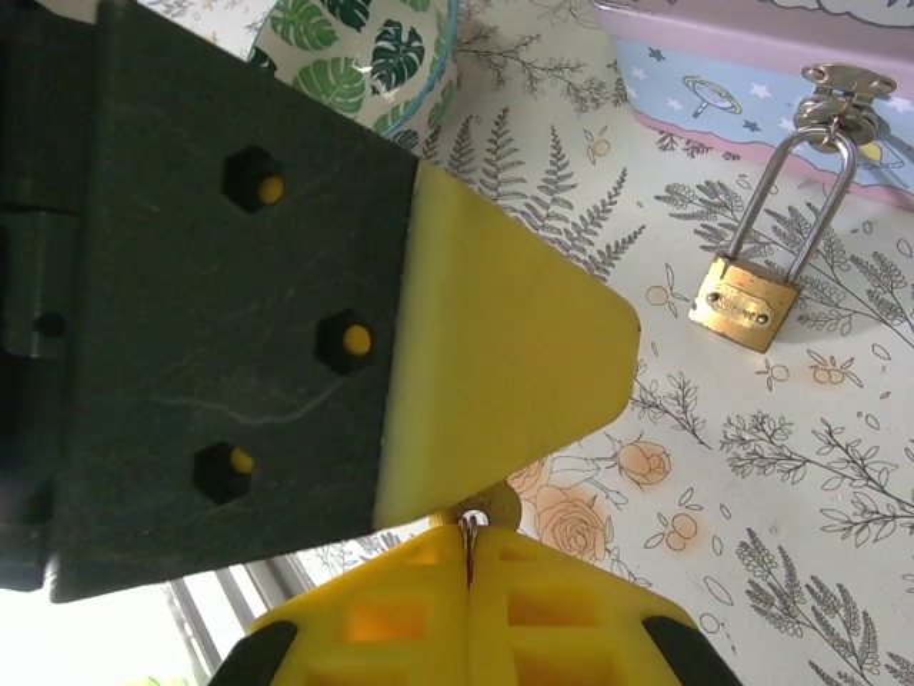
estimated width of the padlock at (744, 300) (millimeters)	25
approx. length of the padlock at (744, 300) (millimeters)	74
